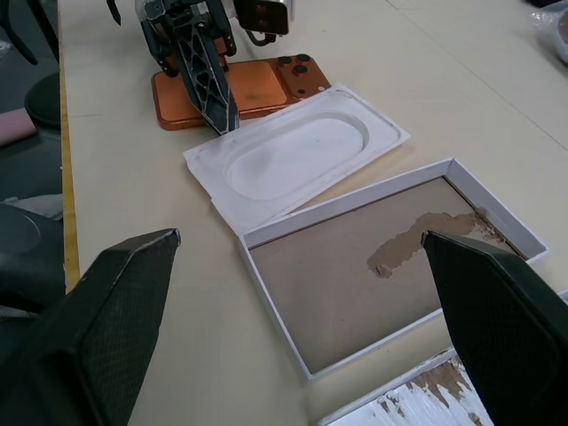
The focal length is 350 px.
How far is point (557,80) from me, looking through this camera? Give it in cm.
35.9 centimetres.
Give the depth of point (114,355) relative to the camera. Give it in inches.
2.4 inches.
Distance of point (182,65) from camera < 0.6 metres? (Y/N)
Y.
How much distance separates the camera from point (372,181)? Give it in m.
0.269 metres.
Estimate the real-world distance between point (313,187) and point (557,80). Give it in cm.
30.3 centimetres.
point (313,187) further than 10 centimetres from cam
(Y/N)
Y.
